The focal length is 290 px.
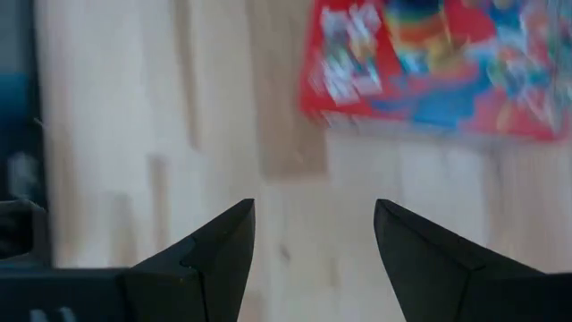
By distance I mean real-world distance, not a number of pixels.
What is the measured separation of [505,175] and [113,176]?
273mm

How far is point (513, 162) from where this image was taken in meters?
0.162

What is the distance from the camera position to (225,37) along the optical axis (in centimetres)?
20.9

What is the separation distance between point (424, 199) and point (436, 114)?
60mm

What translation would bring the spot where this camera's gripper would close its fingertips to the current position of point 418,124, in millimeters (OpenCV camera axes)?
(52, -37, 29)

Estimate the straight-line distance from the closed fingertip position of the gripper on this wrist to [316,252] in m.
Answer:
0.089

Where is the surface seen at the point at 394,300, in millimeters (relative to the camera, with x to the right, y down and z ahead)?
(66, 84, 176)

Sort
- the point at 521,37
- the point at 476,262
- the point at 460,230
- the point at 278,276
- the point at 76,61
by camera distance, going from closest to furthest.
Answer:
1. the point at 476,262
2. the point at 521,37
3. the point at 460,230
4. the point at 278,276
5. the point at 76,61

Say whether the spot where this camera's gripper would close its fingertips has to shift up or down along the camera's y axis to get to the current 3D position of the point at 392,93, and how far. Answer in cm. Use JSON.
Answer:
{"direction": "up", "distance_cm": 5.2}

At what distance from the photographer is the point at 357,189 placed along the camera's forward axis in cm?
18.3

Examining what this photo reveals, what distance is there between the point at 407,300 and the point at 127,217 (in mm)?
215

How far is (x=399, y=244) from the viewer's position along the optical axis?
86 millimetres

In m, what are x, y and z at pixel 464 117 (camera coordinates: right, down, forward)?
(0.081, -0.021, 0.132)

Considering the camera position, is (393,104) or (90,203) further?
(90,203)

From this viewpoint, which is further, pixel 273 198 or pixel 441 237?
pixel 273 198

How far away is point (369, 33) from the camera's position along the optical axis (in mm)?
141

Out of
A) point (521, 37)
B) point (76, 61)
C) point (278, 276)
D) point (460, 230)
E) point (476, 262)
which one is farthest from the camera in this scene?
point (76, 61)

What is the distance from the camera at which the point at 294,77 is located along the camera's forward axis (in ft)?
0.641

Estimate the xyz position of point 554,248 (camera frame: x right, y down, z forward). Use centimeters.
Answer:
(14.6, 4.6, 15.6)

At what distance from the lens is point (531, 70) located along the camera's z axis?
0.127m

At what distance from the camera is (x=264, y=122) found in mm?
200

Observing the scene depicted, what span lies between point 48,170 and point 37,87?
7.5 centimetres

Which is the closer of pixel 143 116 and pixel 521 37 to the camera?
pixel 521 37

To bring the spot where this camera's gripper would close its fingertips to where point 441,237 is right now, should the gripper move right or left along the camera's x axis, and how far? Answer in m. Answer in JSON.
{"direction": "right", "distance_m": 0.028}

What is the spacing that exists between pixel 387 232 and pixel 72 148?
26.2 cm

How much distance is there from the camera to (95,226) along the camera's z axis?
23.2 cm

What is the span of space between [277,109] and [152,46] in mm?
116
